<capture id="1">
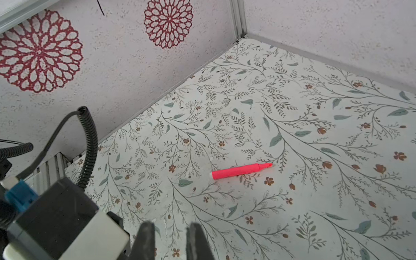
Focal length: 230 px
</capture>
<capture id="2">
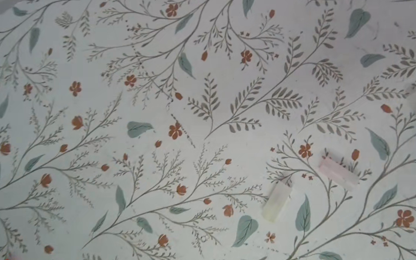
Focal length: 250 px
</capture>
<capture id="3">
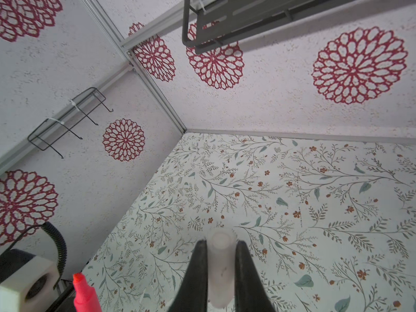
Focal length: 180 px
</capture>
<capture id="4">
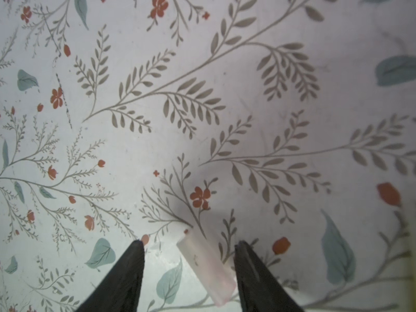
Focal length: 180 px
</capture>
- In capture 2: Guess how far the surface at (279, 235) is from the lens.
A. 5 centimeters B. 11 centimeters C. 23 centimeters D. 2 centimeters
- C. 23 centimeters
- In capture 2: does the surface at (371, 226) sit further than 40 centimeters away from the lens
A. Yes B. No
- B. No
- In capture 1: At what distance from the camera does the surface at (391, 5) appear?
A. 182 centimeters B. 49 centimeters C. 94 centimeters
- B. 49 centimeters
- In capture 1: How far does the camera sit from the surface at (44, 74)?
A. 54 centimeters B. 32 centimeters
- A. 54 centimeters
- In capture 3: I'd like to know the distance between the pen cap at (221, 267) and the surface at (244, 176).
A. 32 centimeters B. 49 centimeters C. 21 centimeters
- B. 49 centimeters
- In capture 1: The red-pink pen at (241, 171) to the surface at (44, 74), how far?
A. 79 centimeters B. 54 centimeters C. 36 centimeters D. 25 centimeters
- B. 54 centimeters
